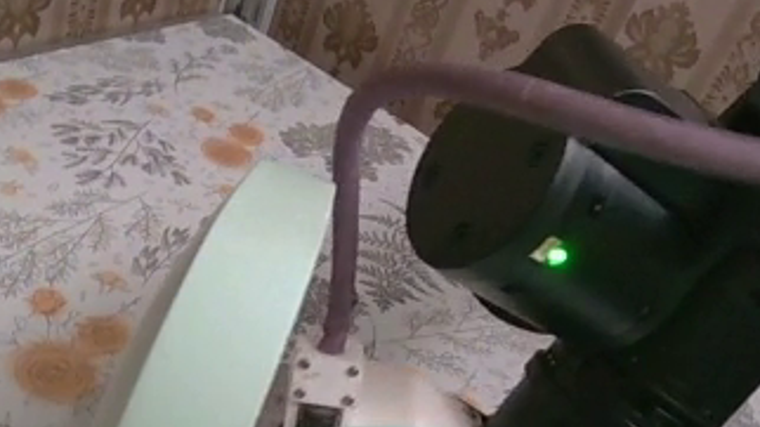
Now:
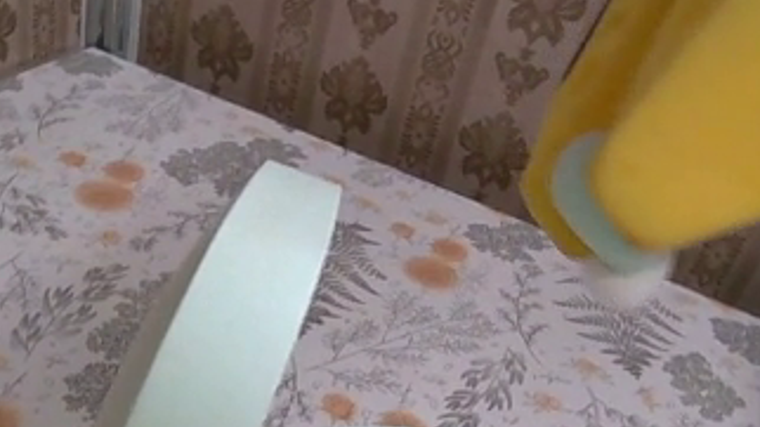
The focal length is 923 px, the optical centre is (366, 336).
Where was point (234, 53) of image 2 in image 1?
[360, 42]
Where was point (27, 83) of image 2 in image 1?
[169, 38]
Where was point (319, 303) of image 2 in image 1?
[403, 287]
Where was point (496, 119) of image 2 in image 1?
hidden
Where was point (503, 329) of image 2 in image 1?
hidden
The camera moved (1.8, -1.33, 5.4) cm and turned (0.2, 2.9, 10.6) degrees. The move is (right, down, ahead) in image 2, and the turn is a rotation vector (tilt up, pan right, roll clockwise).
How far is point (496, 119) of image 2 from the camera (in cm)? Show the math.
Same point in image 1: hidden, so can't triangulate
Estimated depth ~ 80.1 cm
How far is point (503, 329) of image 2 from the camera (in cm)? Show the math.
Same point in image 1: hidden, so can't triangulate
Estimated depth ~ 63.0 cm
